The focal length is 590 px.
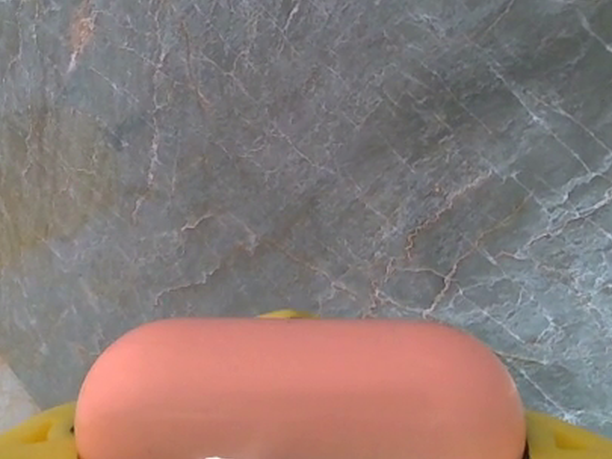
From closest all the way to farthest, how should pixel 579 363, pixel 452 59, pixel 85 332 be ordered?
pixel 452 59 → pixel 579 363 → pixel 85 332

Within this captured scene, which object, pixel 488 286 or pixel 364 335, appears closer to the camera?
pixel 364 335

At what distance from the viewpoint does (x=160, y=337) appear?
0.075 meters

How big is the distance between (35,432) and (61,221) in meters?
0.247

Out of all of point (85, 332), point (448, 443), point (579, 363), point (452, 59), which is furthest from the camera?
point (85, 332)

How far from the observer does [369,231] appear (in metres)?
0.183

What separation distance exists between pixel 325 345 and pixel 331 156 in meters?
0.111

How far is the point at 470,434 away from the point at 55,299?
352mm

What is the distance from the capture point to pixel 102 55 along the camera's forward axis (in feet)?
0.723

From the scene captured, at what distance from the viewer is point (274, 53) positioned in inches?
6.73

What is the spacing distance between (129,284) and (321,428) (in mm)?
249

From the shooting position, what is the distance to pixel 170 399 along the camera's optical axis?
69mm

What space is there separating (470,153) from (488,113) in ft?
0.040

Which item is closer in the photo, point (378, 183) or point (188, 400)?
point (188, 400)

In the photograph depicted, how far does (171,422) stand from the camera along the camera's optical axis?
0.069 m

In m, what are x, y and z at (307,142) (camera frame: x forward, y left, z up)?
(0.180, -0.001, 0.027)

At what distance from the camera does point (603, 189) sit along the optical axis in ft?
0.437

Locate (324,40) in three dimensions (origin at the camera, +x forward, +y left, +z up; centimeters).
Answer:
(15.9, -0.5, 5.1)

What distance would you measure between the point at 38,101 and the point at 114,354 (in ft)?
0.740

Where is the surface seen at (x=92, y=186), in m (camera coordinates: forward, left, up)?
(0.273, 0.098, 0.020)

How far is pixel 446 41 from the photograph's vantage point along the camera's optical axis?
13.8 centimetres

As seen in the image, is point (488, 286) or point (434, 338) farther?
point (488, 286)

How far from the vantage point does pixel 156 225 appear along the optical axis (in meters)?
0.256
